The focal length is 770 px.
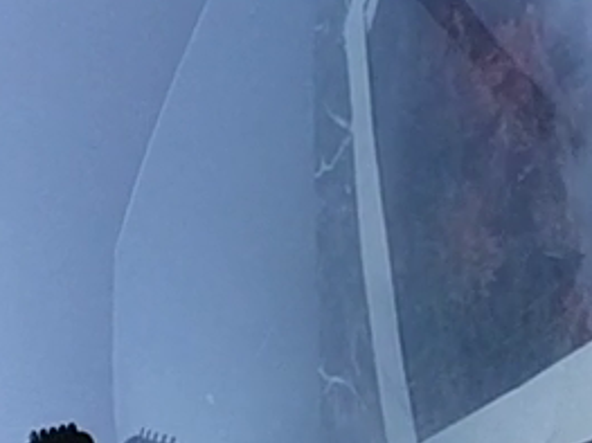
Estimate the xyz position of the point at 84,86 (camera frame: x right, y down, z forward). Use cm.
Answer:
(-18.6, -11.4, 65.0)

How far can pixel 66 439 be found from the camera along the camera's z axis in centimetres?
35.7

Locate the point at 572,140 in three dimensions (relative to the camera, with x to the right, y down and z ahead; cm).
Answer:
(7.4, -2.2, 19.5)

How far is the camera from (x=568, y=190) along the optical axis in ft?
0.645

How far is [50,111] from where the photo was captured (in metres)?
0.647

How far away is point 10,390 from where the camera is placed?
656 mm

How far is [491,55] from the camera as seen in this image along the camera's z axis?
242 mm

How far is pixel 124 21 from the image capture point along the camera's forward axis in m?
0.652

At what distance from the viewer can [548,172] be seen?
0.681 ft

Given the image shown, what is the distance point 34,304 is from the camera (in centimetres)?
65.5

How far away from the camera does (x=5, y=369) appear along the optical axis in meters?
0.653
